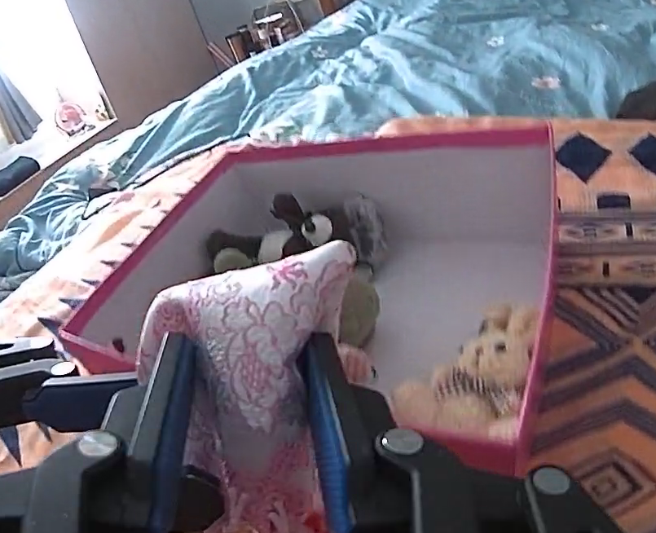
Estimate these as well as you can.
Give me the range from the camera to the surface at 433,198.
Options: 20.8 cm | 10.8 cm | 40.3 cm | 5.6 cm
40.3 cm

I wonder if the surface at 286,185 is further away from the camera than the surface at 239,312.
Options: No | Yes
Yes

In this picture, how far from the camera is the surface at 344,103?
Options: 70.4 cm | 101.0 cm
101.0 cm

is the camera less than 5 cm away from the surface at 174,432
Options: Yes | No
No

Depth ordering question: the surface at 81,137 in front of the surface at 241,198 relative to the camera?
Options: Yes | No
No

